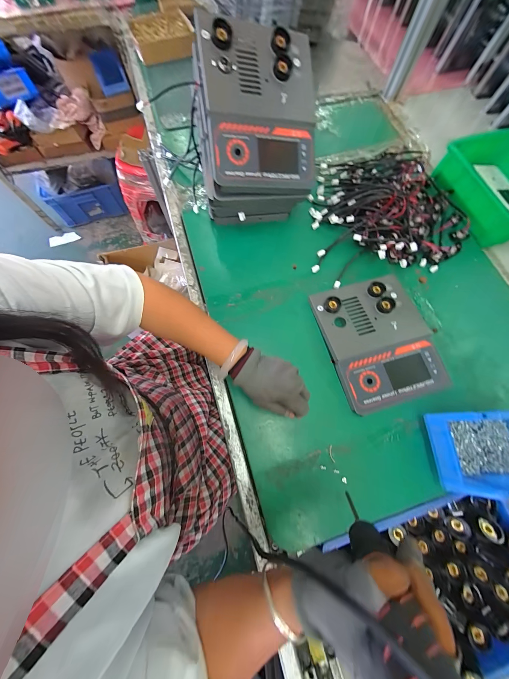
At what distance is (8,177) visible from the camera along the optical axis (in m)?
1.085

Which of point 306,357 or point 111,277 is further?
point 306,357

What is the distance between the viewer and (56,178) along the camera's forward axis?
122.2 cm

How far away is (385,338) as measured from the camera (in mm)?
406

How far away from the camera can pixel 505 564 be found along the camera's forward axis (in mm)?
326

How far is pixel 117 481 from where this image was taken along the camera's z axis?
0.736 ft

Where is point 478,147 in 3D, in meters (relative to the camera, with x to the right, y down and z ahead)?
(0.507, -0.434, 0.523)

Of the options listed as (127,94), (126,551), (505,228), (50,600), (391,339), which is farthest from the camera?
(127,94)

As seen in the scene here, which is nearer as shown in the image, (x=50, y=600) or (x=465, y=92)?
(x=50, y=600)

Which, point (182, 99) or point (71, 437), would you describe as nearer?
point (71, 437)

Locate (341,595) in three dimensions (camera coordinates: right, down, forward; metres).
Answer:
(0.061, 0.178, 0.161)

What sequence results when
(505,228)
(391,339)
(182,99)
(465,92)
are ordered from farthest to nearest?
(465,92) > (182,99) > (505,228) > (391,339)

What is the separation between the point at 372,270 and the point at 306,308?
160 millimetres

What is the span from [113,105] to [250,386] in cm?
139.3

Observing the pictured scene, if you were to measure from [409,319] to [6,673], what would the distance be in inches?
21.70

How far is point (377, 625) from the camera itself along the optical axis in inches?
5.45

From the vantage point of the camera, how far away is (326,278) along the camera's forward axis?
0.466 metres

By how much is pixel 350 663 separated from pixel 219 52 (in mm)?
674

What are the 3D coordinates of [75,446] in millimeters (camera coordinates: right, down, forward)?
(-174, 104, 225)

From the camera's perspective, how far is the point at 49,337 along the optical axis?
0.213 m

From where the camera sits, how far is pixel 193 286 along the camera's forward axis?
1.523 feet

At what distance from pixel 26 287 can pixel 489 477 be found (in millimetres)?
637

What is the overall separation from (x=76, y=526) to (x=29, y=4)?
146.6 centimetres
